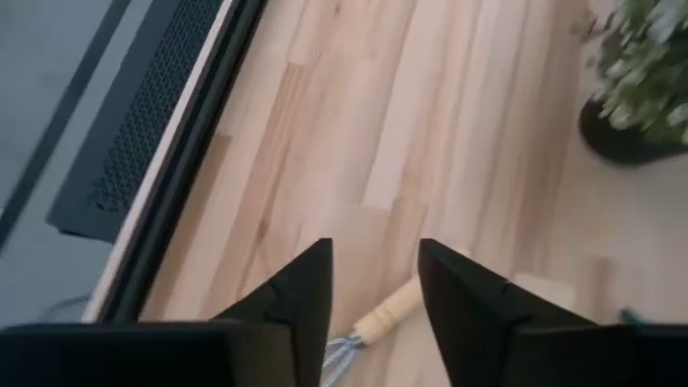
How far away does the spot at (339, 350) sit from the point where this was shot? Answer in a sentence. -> The z-distance from the camera to the spot at (339, 350) is 23.8 cm.
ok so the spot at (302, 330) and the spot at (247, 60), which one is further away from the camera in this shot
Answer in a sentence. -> Seen from the camera, of the spot at (302, 330) and the spot at (247, 60) the further one is the spot at (247, 60).
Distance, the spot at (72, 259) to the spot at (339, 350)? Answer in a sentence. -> The direct distance between the spot at (72, 259) and the spot at (339, 350) works out to 125.5 cm.
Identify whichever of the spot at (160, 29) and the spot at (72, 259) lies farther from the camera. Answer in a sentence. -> Of the spot at (160, 29) and the spot at (72, 259), the more distant from the viewpoint is the spot at (72, 259).
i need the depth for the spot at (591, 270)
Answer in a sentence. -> The spot at (591, 270) is at a depth of 24.5 cm.
